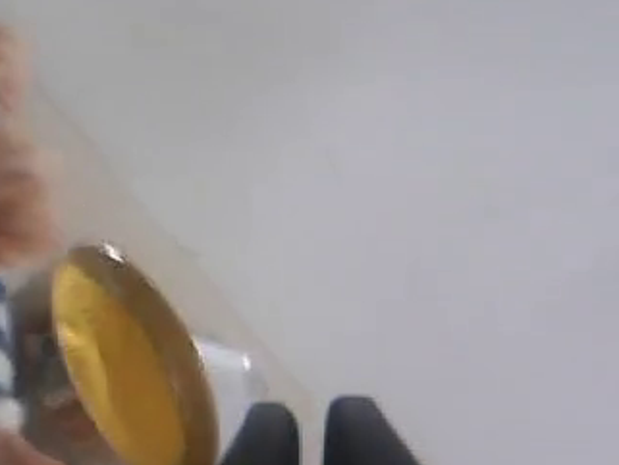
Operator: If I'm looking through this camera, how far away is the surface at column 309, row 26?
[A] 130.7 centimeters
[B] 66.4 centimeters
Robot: [B]
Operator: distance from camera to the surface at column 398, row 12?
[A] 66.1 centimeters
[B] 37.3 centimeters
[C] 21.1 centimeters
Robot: [A]
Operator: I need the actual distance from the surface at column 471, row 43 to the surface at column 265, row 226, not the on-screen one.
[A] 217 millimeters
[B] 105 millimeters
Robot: [A]
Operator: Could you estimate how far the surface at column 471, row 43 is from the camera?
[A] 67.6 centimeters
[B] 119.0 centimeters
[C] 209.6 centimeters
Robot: [A]
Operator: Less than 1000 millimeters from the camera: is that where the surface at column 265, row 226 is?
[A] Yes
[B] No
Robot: [A]
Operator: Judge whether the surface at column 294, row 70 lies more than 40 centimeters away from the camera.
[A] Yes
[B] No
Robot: [A]
